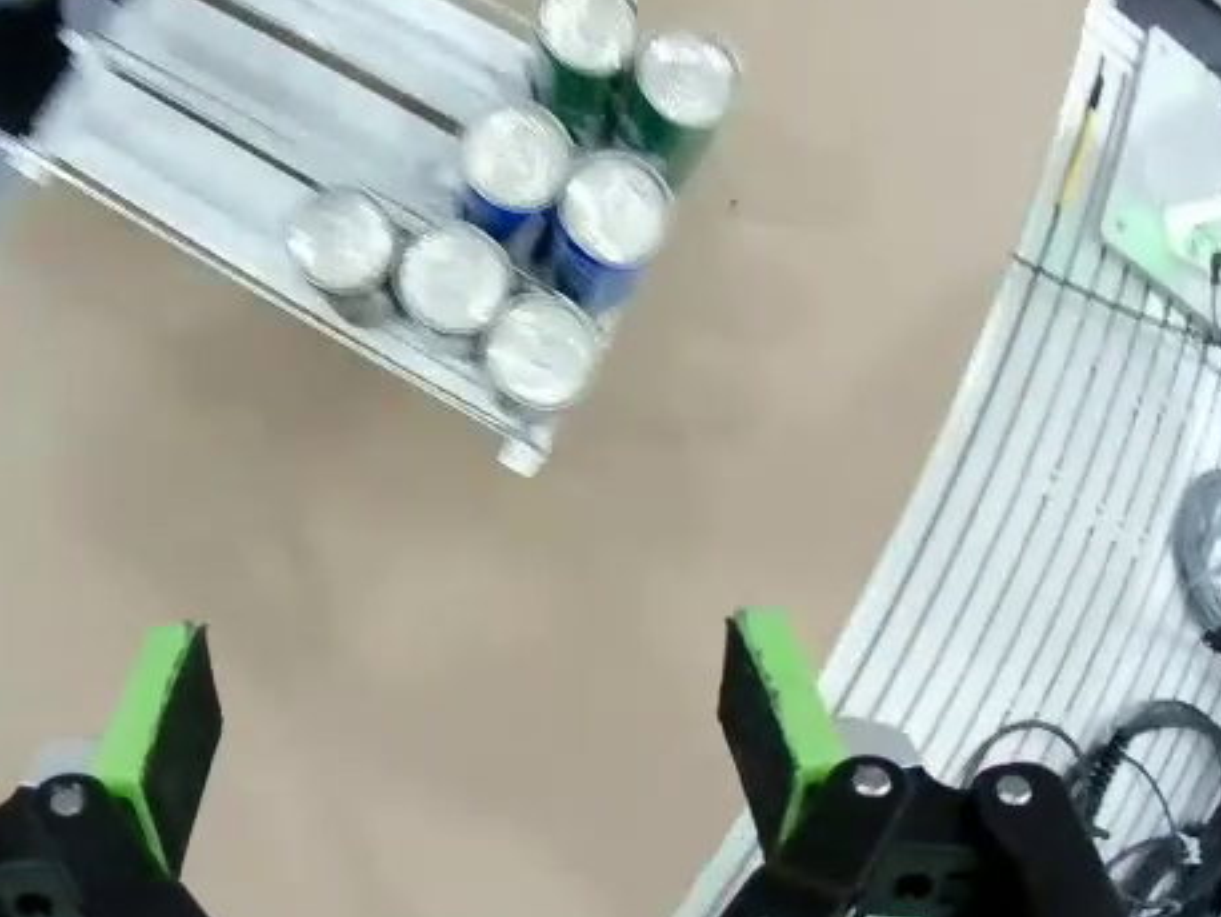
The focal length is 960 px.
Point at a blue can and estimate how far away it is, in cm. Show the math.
Location: (611, 219)
Endpoints: (558, 206), (651, 253)
Apparent size = √((651 − 558)² + (253 − 206)²) = 104 px
Physical size ≈ 4.7 cm
Distance = focal length × physical size / apparent size = 960 × 4.7 / 104 = 43.4 cm
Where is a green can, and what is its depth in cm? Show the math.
Location: (587, 22)
Endpoints: (540, 47), (622, 72)
Apparent size = √((622 − 540)² + (72 − 47)²) = 86 px
Physical size ≈ 4.1 cm
Distance = focal length × physical size / apparent size = 960 × 4.1 / 86 = 45.8 cm
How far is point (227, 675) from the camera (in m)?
0.539
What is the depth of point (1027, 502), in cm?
68.7
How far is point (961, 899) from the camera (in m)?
0.087
